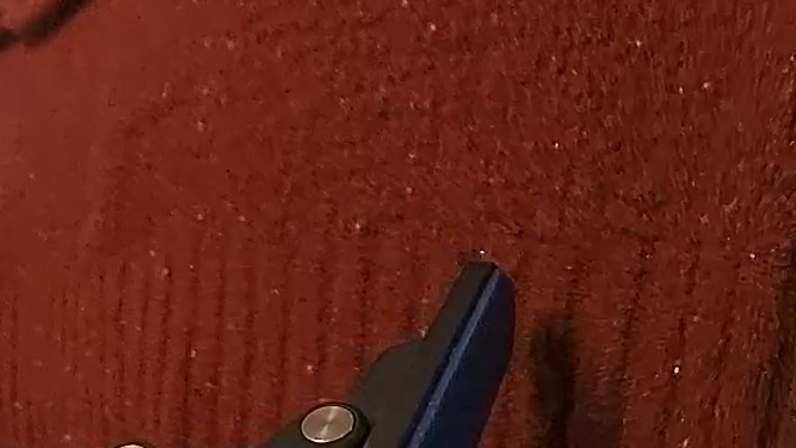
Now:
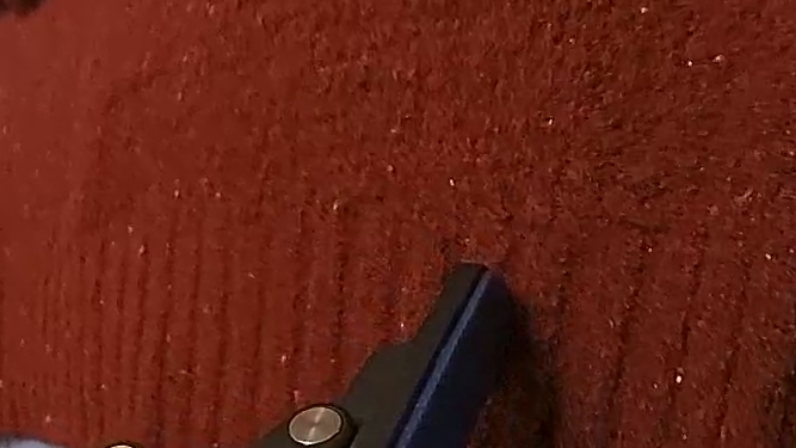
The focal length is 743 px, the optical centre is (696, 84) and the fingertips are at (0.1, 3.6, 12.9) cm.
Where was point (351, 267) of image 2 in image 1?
[373, 281]
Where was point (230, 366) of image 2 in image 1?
[256, 377]
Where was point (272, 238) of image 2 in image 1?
[296, 256]
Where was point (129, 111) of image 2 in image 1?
[148, 138]
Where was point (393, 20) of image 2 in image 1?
[408, 55]
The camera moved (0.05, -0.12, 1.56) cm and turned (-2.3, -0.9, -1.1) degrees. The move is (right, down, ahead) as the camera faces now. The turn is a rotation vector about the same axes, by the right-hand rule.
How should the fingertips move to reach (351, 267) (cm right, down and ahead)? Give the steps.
Same point in image 1: (373, 281)
Lens distortion: too large to triangulate
Depth by eye ≈ 13.6 cm
Right of the camera ≈ -7.0 cm
Down from the camera ≈ 3.7 cm
Offset = (right, down, depth) − fingertips = (-7.0, 3.7, 13.6) − (0.1, 3.6, 12.9) = (-7.1, 0.1, 0.7) cm
Between the fingers? no
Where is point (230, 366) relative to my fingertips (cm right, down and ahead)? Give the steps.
Same point in image 1: (256, 377)
Lens distortion: too large to triangulate
Depth by eye ≈ 13.9 cm
Right of the camera ≈ -10.9 cm
Down from the camera ≈ 6.6 cm
Offset = (right, down, depth) − fingertips = (-10.9, 6.6, 13.9) − (0.1, 3.6, 12.9) = (-11.0, 3.0, 1.0) cm
Between the fingers? no
